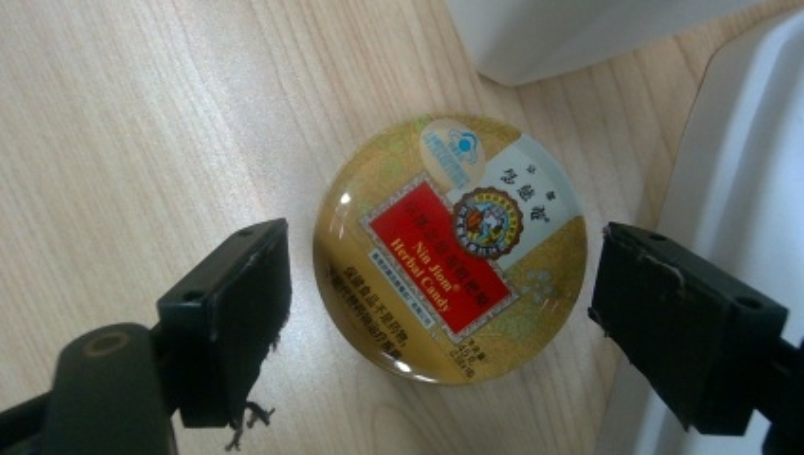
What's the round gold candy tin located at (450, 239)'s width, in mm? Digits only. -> 69
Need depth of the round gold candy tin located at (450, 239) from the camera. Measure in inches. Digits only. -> 4.1
